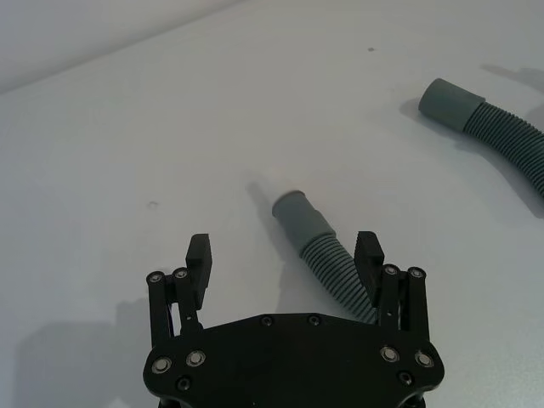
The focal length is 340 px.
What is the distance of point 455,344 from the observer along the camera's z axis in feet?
0.625

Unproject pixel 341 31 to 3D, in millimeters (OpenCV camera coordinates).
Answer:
(79, -198, 378)

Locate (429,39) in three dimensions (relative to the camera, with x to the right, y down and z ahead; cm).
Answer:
(16.7, -17.5, 35.0)

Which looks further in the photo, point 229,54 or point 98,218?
point 229,54

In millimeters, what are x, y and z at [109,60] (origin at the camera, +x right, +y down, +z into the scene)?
(-178, -158, 364)

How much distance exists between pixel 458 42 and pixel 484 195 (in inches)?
7.57

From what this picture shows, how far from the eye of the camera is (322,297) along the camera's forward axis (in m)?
0.213

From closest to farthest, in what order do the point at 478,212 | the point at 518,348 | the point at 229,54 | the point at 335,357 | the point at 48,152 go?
1. the point at 335,357
2. the point at 518,348
3. the point at 478,212
4. the point at 48,152
5. the point at 229,54

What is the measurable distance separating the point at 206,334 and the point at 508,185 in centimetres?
24.6

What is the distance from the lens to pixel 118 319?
0.212 metres

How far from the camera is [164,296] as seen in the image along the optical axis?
13.7cm

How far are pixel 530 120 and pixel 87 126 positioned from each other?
0.389m

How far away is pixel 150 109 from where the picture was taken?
32.4cm

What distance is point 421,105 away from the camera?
28.9 cm

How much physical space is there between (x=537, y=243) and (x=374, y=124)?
0.490ft

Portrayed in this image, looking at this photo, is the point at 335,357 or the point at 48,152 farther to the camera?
the point at 48,152

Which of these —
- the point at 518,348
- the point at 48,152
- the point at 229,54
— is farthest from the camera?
the point at 229,54

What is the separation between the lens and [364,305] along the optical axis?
0.618 ft

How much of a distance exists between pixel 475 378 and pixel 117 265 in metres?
0.230

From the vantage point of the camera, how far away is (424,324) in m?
0.123

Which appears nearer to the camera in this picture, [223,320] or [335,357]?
[335,357]

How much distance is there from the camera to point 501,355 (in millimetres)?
185

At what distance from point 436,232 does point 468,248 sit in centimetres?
2.2
